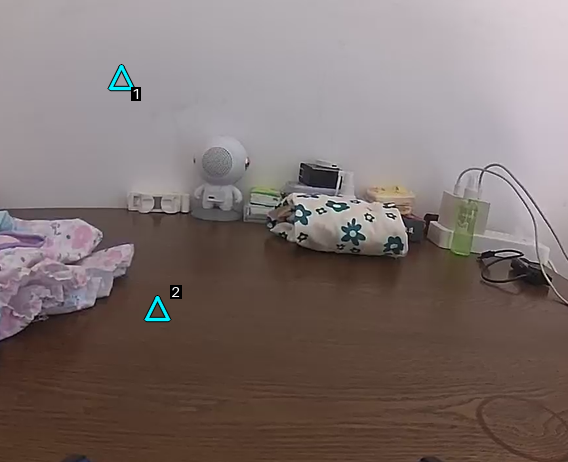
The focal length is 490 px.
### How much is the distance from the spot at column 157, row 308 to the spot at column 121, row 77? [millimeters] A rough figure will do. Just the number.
513

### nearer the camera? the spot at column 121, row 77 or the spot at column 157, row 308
spot at column 157, row 308

